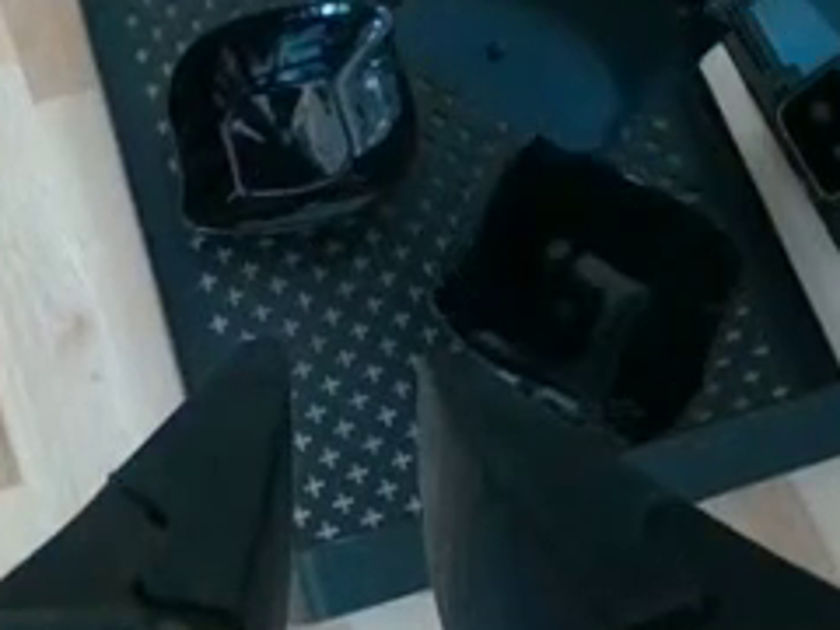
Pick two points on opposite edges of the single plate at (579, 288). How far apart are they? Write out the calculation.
Real span ~ 9.2 cm
Edges: (477, 222), (709, 353)
Span in pixels = sqrt((709 - 477)**2 + (353 - 222)**2) = 266 px
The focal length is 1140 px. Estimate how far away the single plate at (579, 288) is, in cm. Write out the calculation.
Depth = focal length * real span / span in pixels = 1140 * 9.2 / 266 = 39.4 cm
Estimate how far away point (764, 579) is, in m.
0.06
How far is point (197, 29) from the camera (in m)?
0.45
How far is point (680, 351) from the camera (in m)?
0.39
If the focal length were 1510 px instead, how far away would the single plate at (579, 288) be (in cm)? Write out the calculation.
Depth = focal length * real span / span in pixels = 1510 * 9.2 / 266 = 52.2 cm
